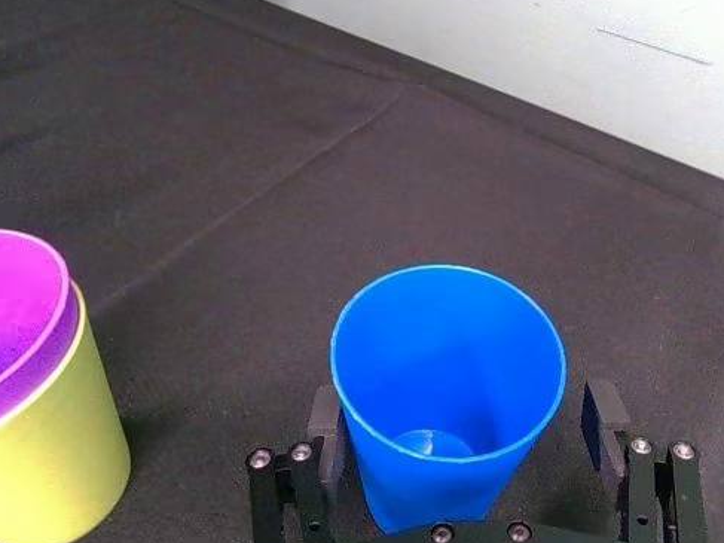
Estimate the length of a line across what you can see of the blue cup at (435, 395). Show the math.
Physical size ≈ 6.1 cm
Endpoints: (346, 421), (565, 360)
Apparent size = √((565 − 346)² + (421 − 360)²) = 227 px
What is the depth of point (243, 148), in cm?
35.7
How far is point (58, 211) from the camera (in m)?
0.306
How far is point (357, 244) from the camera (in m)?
0.301
